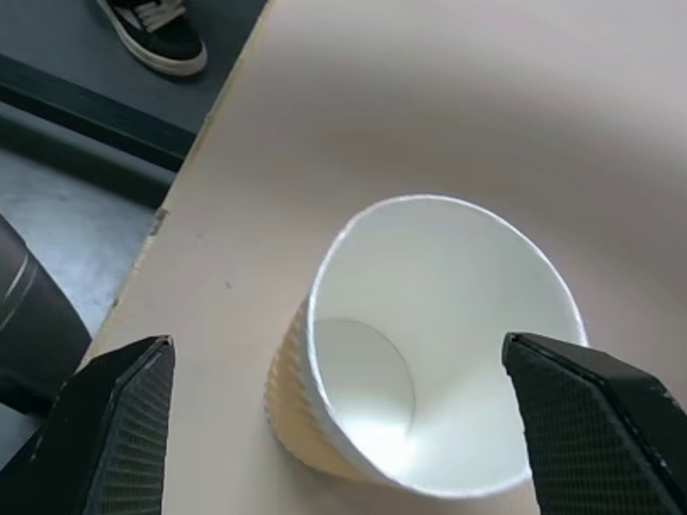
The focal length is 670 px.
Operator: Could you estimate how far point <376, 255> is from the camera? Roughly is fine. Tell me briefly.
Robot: The z-distance from the camera to point <376, 255> is 20 centimetres.
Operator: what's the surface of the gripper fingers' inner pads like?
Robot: They're black with a fine grid-like texture.
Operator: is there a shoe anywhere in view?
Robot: Yes, at the top left.
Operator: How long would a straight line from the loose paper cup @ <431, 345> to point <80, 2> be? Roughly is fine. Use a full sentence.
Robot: Between the loose paper cup @ <431, 345> and point <80, 2>, the distance is 112 centimetres.
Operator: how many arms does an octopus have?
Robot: An octopus has eight arms.
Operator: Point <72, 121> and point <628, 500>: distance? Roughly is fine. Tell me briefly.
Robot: Point <72, 121> and point <628, 500> are 106 centimetres apart.
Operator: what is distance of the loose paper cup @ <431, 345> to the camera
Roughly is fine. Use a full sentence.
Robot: From the look of it, the loose paper cup @ <431, 345> is 23 centimetres from the camera.
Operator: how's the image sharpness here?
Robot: A bit soft and low-res.
